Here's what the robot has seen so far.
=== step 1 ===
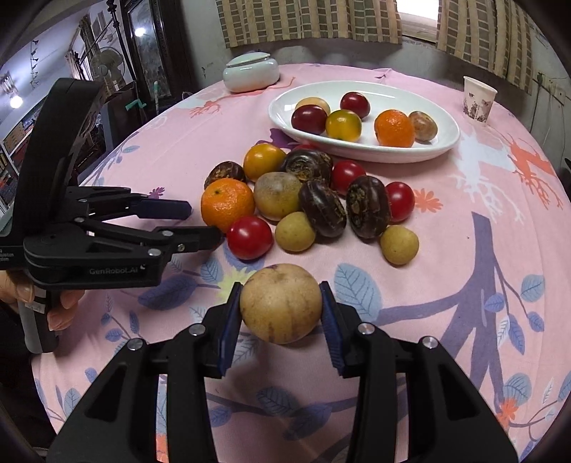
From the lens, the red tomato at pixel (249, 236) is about 14.6 cm away.
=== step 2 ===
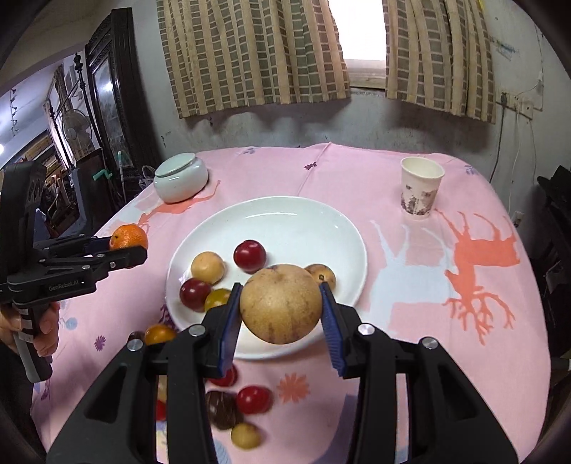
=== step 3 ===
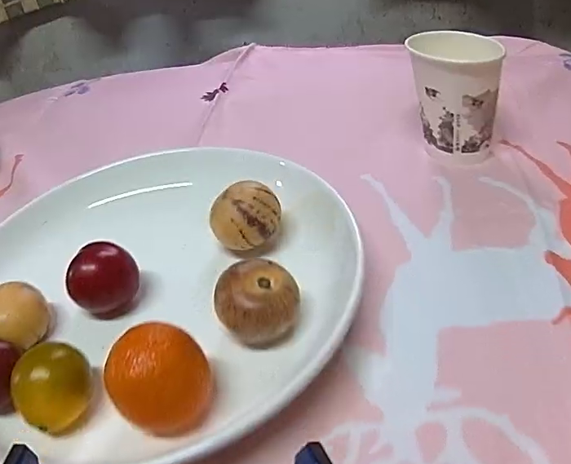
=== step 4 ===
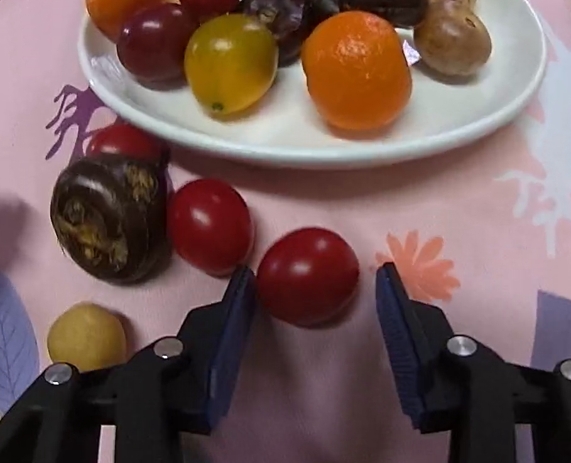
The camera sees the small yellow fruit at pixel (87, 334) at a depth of 10.6 cm.
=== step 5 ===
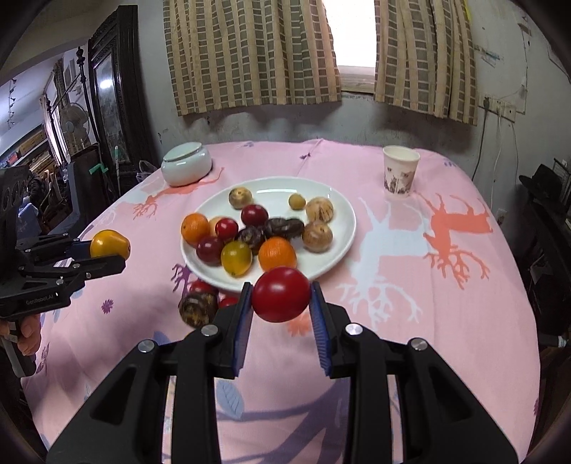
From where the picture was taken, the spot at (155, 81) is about 101.4 cm away.
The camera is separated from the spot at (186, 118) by 115.9 cm.
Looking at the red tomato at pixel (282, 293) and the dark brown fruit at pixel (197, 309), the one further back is the dark brown fruit.
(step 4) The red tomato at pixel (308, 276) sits 11.1 cm from the camera.
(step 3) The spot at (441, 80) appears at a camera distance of 31.9 cm.
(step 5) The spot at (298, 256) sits 28.9 cm from the camera.
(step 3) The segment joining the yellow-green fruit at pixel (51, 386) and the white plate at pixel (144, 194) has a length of 18.4 cm.
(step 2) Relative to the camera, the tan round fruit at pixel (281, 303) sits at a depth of 9.2 cm.
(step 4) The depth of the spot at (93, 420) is 7.3 cm.
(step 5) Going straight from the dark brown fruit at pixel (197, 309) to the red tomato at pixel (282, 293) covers 14.7 cm.
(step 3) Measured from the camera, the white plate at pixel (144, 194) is 35.1 cm away.
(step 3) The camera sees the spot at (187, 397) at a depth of 18.9 cm.
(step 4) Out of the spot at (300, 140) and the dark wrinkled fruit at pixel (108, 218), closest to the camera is the dark wrinkled fruit at pixel (108, 218).
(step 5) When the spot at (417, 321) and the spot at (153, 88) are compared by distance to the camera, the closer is the spot at (417, 321).
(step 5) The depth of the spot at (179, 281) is 27.9 cm.
